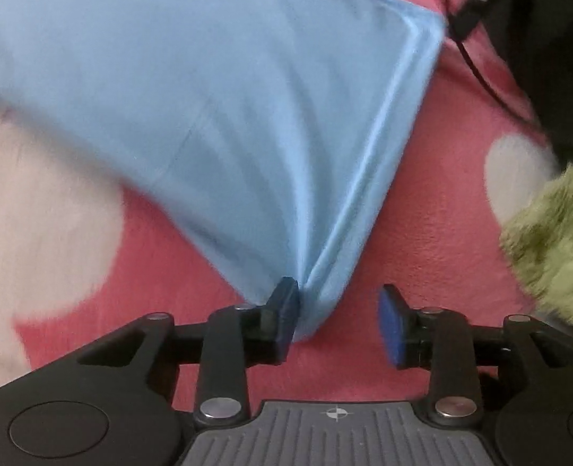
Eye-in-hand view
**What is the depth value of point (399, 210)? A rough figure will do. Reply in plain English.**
Measured from the camera, point (399, 210) is 18 cm away.

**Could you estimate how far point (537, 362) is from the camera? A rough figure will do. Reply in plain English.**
The estimated depth of point (537, 362) from the camera is 7 cm.

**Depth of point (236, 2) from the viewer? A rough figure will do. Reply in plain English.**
Seen from the camera, point (236, 2) lies at a depth of 20 cm.

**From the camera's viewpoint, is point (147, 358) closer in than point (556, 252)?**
yes

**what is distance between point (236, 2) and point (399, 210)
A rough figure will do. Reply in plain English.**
In the real scene, point (236, 2) and point (399, 210) are separated by 15 cm, point to point.

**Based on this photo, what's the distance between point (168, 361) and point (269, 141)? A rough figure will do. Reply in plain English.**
Point (168, 361) and point (269, 141) are 11 cm apart.

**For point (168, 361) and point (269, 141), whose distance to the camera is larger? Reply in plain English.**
Between point (269, 141) and point (168, 361), the one that lies farther from the camera is point (269, 141).

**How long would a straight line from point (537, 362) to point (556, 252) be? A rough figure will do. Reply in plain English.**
The distance of point (537, 362) from point (556, 252) is about 14 cm.

